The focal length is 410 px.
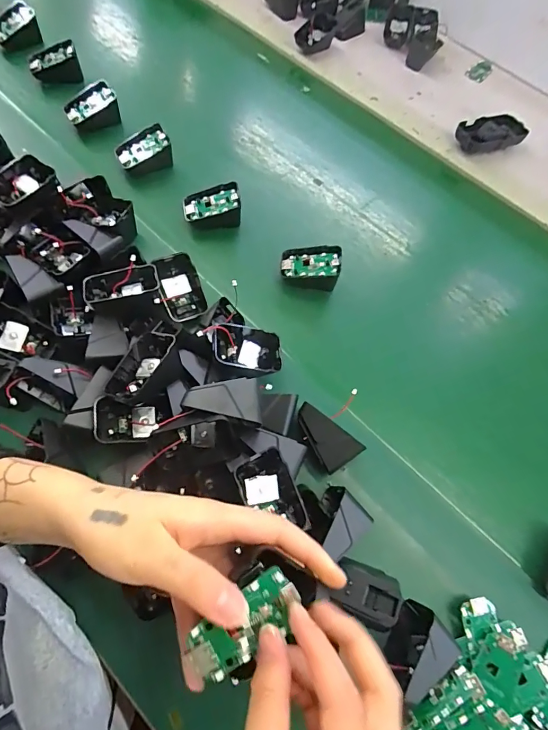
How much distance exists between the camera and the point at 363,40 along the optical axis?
736 mm

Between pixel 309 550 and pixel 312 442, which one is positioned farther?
pixel 312 442

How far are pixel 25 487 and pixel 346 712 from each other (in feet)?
0.688

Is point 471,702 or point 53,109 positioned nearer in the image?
point 471,702

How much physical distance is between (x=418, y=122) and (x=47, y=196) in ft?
1.786

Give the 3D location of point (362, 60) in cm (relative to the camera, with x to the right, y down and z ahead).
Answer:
(15.3, -53.0, 71.7)

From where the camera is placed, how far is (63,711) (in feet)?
0.903

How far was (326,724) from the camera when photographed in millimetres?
182

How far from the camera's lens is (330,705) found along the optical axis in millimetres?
185

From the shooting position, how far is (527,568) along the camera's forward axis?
380 mm

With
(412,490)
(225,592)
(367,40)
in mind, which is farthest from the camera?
(367,40)

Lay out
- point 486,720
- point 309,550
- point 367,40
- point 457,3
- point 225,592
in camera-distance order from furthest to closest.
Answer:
point 457,3 → point 367,40 → point 486,720 → point 309,550 → point 225,592

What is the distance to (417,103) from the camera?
666mm

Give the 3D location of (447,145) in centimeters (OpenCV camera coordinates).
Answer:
(26.1, -33.0, 62.0)

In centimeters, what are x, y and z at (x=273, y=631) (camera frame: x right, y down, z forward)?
(0.0, 13.6, 21.0)

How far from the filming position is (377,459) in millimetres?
410

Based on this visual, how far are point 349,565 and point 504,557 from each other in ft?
0.495

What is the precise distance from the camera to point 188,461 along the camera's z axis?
1.156 feet

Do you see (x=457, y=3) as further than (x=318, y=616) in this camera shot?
Yes

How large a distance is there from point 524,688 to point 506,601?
6.1 centimetres

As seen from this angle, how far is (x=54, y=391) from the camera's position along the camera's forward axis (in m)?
0.403

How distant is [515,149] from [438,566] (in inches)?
23.68

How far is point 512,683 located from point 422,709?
0.073 m
